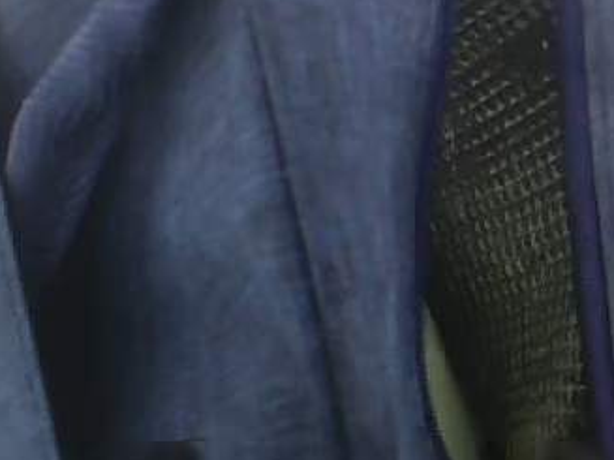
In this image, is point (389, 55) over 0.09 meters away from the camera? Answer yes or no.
Yes.
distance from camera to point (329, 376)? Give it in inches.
It's roughly 4 inches from the lens.
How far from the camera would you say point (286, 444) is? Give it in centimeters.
It's roughly 11 centimeters from the lens.
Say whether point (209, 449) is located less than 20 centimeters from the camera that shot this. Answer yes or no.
Yes.
